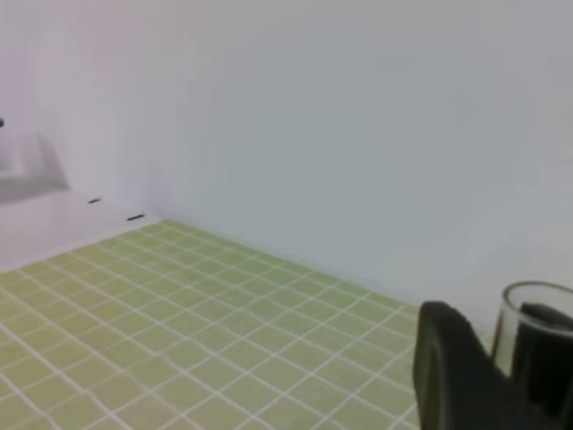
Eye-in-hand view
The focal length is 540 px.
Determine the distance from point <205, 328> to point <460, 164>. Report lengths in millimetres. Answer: 320 mm
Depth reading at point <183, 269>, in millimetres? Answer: 743 mm
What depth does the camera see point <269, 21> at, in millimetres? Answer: 663 mm
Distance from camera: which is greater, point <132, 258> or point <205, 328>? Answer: point <132, 258>
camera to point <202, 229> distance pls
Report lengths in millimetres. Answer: 888 mm
